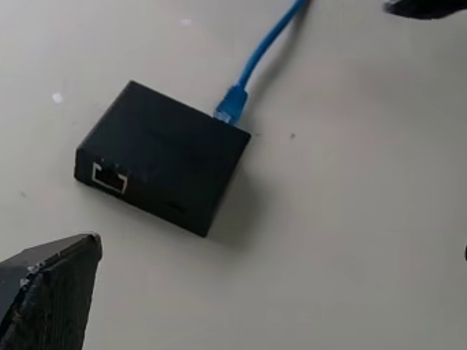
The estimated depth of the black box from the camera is 204 millimeters.
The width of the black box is 54 millimeters.
